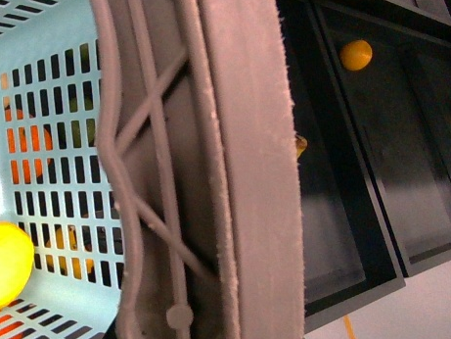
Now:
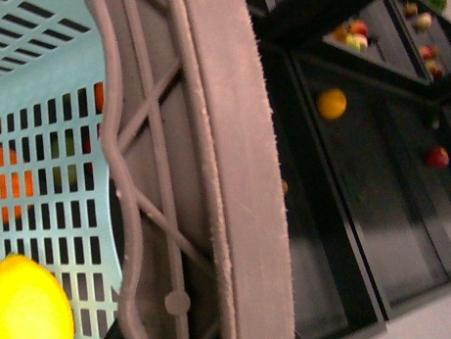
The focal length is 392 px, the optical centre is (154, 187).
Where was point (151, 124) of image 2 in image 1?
moved
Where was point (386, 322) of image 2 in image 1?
[406, 278]
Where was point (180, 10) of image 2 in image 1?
moved
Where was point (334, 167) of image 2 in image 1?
[356, 122]
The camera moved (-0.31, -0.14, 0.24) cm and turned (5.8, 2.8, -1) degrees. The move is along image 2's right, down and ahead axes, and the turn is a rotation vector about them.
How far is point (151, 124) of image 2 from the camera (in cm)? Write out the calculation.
Same point in image 1: it moved, so can't triangulate
Depth by eye: about 7.0 cm
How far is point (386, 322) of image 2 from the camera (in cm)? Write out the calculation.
Same point in image 1: (406, 278)
Lens distortion: small
With the camera's turn undone = (406, 278) rotated by (-5.8, -2.8, 1) degrees = (385, 322)
Shift in x = 385 - 386 = -1 px, too small to triangulate
Depth by eye: about 87.0 cm
